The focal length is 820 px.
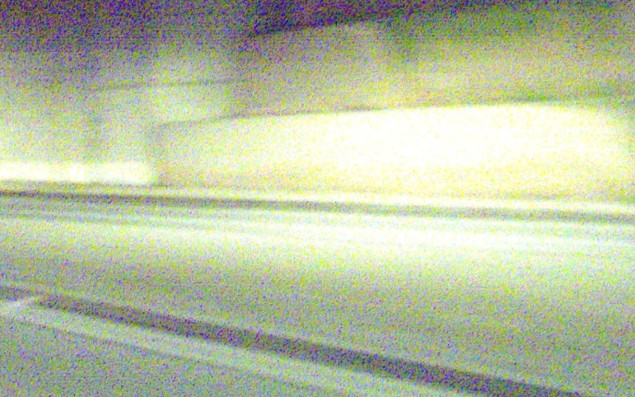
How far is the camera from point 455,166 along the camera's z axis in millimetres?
14557

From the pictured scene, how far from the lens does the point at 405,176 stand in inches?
589

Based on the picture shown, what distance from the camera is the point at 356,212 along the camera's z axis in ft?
45.1

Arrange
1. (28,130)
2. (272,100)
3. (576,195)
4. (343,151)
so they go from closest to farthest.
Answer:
(576,195) < (343,151) < (272,100) < (28,130)

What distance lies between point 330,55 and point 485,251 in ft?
29.9

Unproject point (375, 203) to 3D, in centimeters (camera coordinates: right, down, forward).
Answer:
(90, 6, 1412)

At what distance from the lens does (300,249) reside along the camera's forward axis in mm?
8501

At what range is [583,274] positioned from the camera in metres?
7.23

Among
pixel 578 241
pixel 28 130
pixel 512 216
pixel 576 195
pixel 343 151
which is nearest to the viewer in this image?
pixel 578 241

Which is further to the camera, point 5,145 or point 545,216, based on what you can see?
point 5,145

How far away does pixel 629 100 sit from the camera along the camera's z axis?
43.7 ft

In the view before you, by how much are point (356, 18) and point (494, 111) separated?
3.83m

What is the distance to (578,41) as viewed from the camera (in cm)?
1468

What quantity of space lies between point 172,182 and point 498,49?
682cm

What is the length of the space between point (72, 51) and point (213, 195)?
5.45 meters

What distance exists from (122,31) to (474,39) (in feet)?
24.0

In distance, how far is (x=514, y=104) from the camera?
48.9ft

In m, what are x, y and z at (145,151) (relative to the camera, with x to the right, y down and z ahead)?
(-3.69, -0.98, 17.59)

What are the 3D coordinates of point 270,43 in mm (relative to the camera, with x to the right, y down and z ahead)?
(-963, -3165, 17324)

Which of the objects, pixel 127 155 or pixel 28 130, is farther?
pixel 28 130

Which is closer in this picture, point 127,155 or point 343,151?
point 343,151

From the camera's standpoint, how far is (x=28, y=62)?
19.0 metres

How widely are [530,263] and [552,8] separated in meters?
8.30
